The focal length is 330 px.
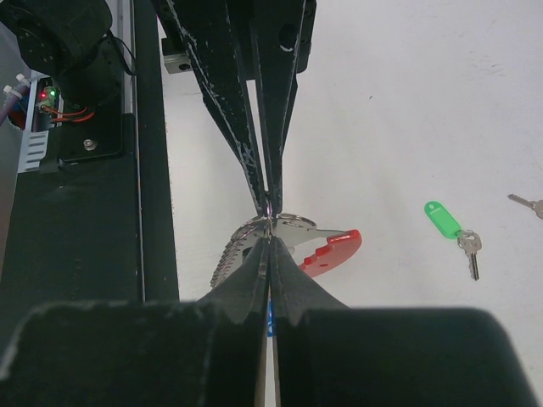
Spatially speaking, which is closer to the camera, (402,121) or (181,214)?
(181,214)

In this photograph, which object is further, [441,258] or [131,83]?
[131,83]

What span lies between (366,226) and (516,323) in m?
0.170

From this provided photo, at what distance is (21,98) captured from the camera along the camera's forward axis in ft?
1.370

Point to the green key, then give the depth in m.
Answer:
(445, 222), 0.361 m

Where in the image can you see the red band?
(335, 246)

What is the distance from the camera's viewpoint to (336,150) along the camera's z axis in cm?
40.2

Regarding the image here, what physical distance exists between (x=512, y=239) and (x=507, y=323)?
0.094 metres

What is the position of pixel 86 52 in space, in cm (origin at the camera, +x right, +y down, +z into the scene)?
(-18.5, -15.4, 32.5)

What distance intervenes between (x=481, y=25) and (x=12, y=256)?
2.309 ft

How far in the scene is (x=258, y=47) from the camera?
125 mm

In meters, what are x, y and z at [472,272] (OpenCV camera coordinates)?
(0.207, 0.067, 0.340)

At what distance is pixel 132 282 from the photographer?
32.0 cm

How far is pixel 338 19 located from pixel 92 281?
49.7 centimetres

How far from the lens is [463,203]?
378 millimetres

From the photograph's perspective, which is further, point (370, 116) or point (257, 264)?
point (370, 116)

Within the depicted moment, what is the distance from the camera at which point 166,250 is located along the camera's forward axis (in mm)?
341

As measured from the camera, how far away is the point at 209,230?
0.350 metres

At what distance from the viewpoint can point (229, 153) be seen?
39.3 centimetres
